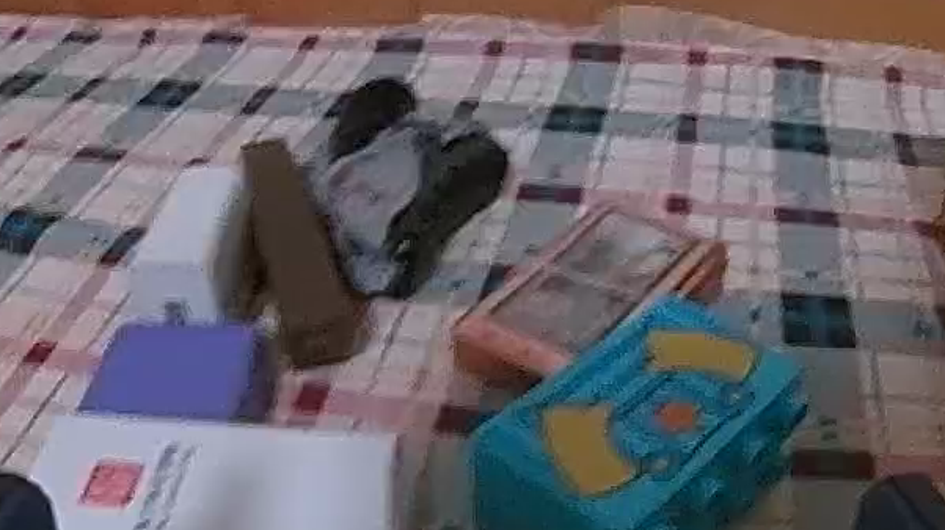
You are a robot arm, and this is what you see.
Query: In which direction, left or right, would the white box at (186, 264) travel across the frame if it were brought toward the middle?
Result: right
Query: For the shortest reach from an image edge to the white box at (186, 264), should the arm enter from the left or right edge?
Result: left
